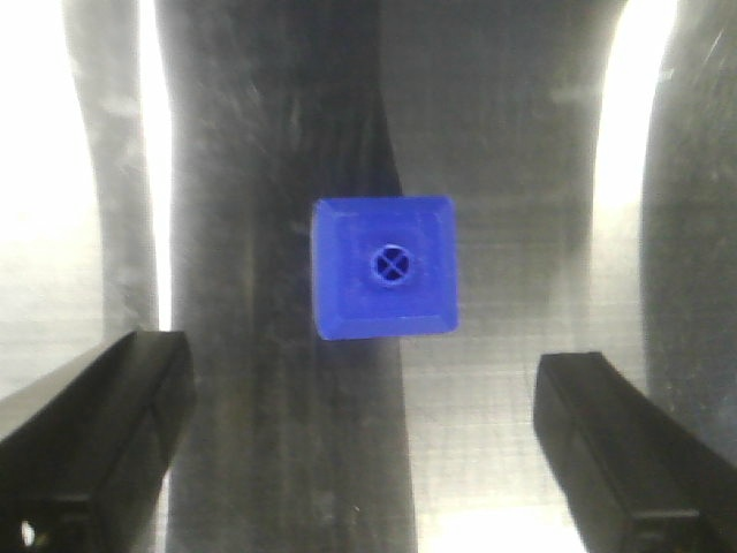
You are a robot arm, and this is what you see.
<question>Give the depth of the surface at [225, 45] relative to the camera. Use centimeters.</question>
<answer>~24.2 cm</answer>
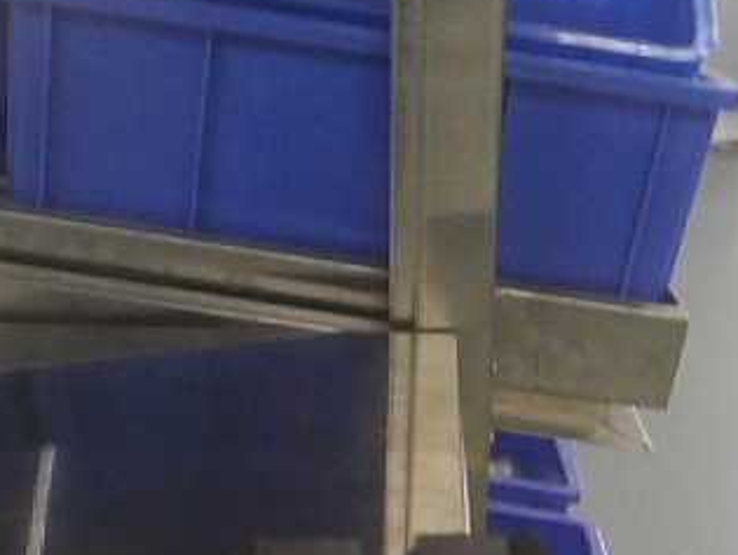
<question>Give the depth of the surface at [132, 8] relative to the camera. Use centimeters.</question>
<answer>~72.5 cm</answer>
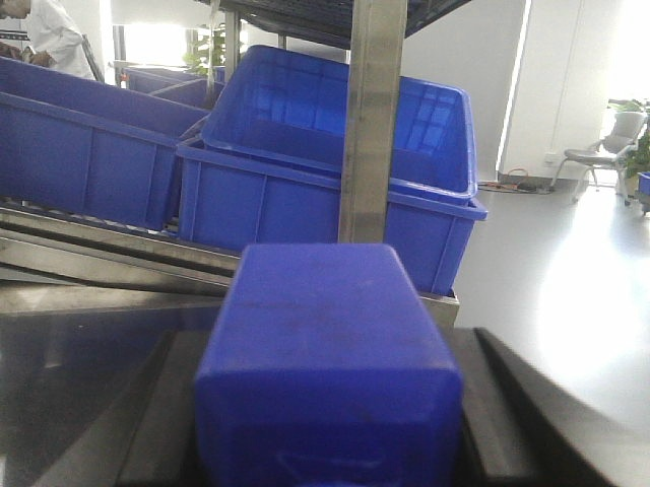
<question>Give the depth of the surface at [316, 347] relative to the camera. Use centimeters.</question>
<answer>~7.6 cm</answer>
